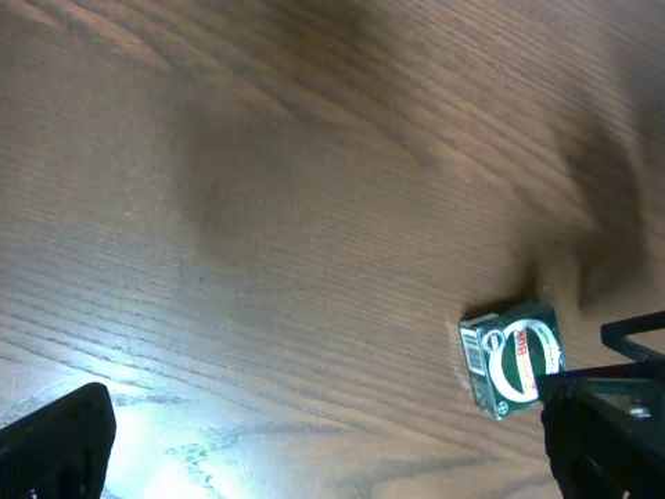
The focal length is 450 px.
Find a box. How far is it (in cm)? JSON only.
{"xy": [513, 351], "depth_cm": 29.7}
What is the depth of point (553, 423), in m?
0.092
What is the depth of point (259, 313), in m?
0.272
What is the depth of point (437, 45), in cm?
30.4
